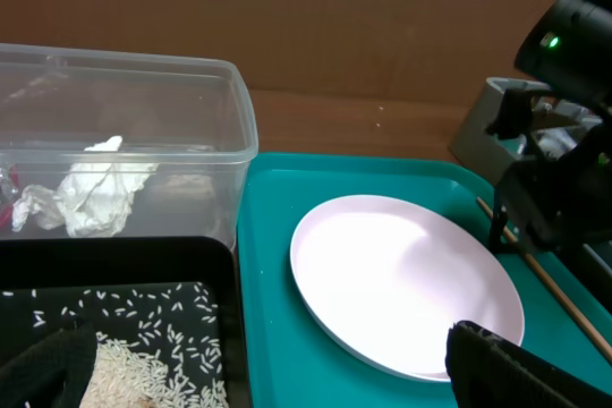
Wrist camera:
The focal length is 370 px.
Input: Please estimate how far the black tray at 24,297 lies ahead of the gripper tips along its pointing axis. (in centimeters) No need to be exact. Tell me briefly. Answer "can't see it" if you can't see it.
Output: The black tray at 24,297: 13 centimetres.
